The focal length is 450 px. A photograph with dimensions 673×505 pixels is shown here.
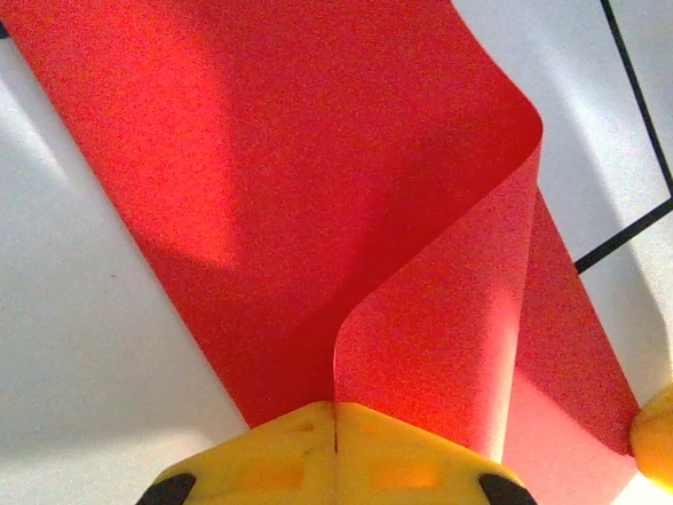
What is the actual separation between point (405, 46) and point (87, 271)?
90 millimetres

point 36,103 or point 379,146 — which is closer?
point 36,103

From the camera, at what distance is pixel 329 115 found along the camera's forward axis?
105 mm

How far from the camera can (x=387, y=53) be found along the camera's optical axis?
0.112m

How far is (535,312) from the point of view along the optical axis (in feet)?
0.402

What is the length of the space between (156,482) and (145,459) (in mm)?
27

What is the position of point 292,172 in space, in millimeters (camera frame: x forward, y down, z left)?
(100, -18, 10)

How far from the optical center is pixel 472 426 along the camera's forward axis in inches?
4.13

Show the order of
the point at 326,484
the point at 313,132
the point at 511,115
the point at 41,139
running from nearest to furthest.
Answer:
the point at 326,484 < the point at 41,139 < the point at 313,132 < the point at 511,115

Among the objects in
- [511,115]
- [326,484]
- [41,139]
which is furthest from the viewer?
[511,115]

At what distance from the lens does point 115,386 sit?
0.084m

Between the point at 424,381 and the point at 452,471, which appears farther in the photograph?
the point at 424,381

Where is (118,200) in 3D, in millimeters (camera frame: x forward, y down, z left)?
(86, -10, 42)

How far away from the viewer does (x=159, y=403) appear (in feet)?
0.285

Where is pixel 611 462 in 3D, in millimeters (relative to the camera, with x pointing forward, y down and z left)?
(132, 61, -80)

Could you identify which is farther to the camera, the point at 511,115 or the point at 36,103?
the point at 511,115

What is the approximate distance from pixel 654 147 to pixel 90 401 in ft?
0.569

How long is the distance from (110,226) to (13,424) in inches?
1.54

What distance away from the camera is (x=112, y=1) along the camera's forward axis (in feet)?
0.289

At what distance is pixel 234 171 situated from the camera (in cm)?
9.5

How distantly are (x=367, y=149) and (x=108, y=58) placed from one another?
5.8cm

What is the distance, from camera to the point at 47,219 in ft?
0.268
